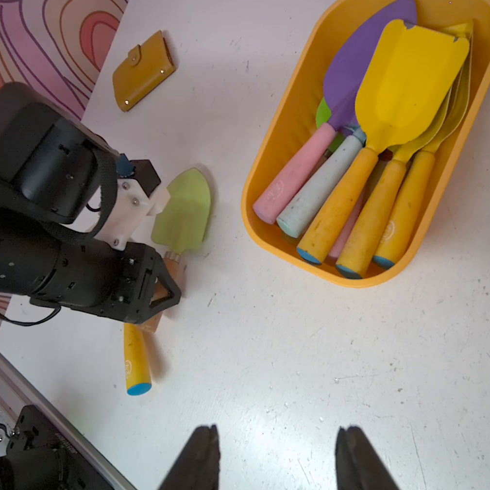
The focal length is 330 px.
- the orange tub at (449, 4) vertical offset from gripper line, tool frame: Up by 0.145 m
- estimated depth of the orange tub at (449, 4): 0.275 m
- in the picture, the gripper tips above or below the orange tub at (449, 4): Below
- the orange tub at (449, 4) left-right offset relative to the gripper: Right by 0.138 m
